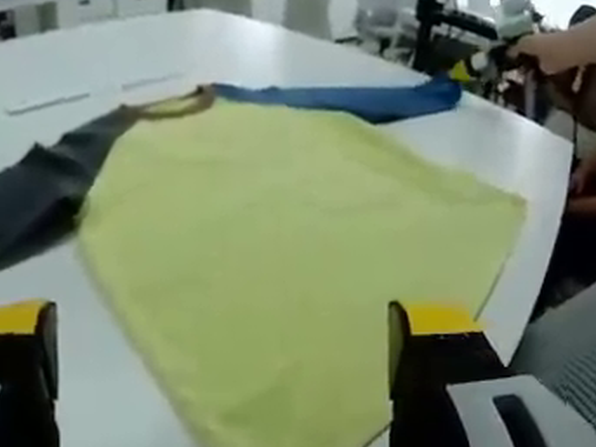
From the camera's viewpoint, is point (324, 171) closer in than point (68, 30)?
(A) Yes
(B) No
(A)
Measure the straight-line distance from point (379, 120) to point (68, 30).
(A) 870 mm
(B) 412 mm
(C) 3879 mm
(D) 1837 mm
(A)
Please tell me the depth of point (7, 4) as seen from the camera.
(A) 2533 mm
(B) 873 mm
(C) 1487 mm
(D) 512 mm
(C)
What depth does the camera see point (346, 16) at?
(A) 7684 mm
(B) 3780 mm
(B)
